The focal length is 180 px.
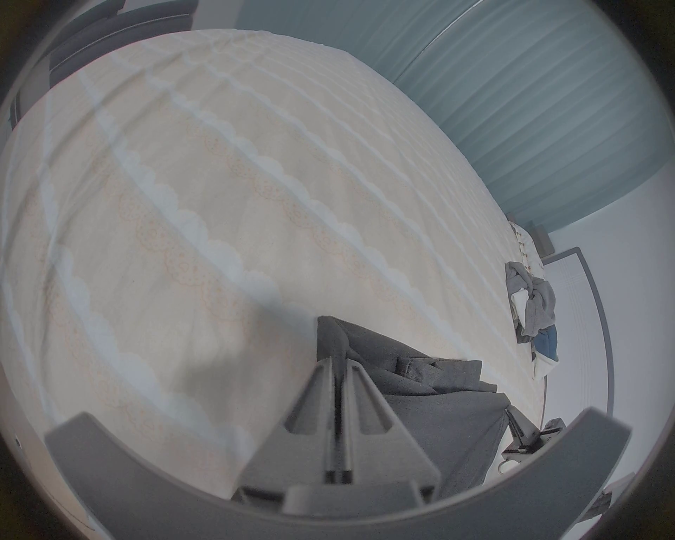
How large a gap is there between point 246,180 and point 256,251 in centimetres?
5.6

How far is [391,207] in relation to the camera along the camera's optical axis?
18.6cm

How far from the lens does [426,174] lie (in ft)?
0.930

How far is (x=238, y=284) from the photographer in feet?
0.304

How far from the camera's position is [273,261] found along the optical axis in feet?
0.351

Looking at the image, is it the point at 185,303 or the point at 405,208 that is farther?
the point at 405,208

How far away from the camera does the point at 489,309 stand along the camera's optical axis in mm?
256

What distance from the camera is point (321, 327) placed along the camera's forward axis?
108 millimetres

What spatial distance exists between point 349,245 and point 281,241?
0.053 metres

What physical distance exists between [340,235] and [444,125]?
4.680 feet

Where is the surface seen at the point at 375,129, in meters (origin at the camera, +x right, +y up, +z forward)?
(0.065, 0.231, 0.248)

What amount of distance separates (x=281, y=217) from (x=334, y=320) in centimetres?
7.7

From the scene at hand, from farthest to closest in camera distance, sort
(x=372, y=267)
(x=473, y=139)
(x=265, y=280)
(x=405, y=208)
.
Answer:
1. (x=473, y=139)
2. (x=405, y=208)
3. (x=372, y=267)
4. (x=265, y=280)

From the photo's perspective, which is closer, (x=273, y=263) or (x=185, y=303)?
(x=185, y=303)

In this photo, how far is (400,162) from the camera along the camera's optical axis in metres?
0.243

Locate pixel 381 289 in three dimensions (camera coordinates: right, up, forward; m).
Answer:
(0.036, -0.015, 0.142)

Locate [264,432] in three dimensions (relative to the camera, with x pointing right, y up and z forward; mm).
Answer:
(-37, -85, 72)

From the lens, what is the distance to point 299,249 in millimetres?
118

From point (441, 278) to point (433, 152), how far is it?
15.42 inches

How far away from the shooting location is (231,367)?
77 mm

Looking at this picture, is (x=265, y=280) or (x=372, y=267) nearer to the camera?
(x=265, y=280)

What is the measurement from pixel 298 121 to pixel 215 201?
0.141 metres

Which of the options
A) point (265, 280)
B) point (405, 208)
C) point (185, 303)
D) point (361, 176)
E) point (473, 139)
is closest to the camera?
point (185, 303)
